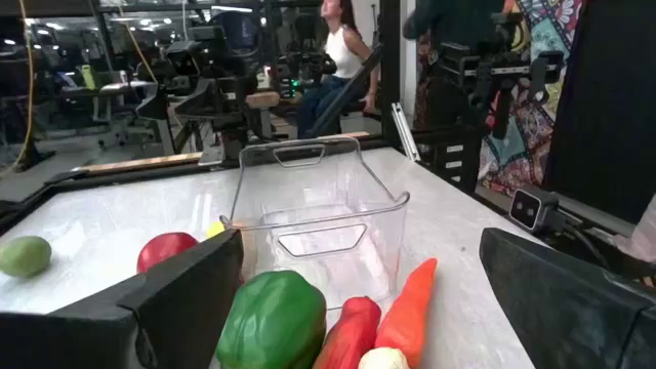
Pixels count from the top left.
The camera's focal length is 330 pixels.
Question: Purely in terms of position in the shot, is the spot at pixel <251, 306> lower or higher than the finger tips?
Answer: lower

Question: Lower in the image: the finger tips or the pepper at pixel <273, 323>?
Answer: the pepper at pixel <273, 323>

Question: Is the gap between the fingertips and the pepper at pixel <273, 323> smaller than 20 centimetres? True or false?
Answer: true

